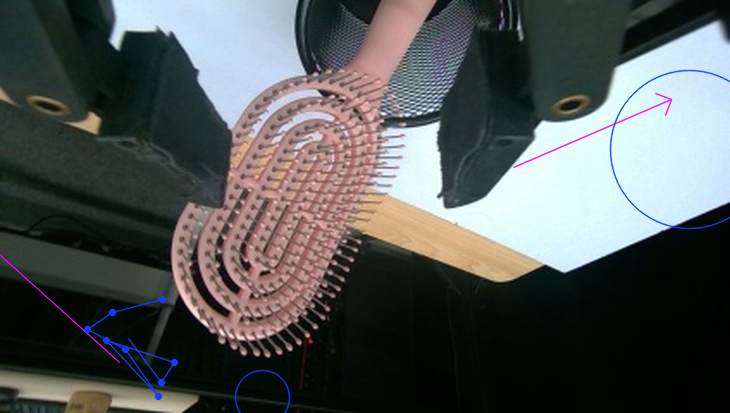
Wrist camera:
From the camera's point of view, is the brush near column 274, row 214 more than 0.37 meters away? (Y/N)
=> N.
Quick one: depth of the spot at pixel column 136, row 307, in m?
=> 1.43 meters.
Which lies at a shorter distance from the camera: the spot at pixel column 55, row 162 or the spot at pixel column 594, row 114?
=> The spot at pixel column 594, row 114.
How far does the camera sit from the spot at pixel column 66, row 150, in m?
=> 1.31 meters.
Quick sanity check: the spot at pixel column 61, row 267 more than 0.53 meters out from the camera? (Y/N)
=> Y.
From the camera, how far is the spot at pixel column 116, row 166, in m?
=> 1.37 meters.
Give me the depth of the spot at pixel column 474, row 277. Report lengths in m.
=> 1.45 meters.
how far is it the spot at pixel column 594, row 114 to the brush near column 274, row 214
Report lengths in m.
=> 0.27 meters.
